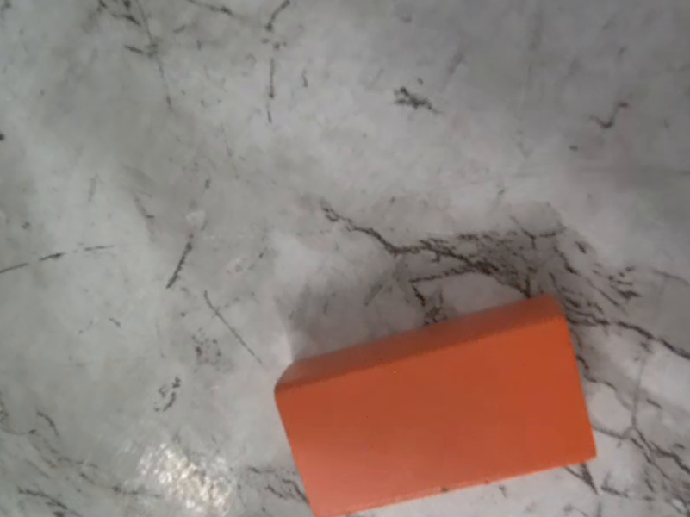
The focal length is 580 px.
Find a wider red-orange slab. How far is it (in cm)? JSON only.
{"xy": [444, 407], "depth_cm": 11.6}
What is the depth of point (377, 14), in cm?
11.4
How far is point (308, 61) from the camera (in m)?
0.118
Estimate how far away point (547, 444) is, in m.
0.115
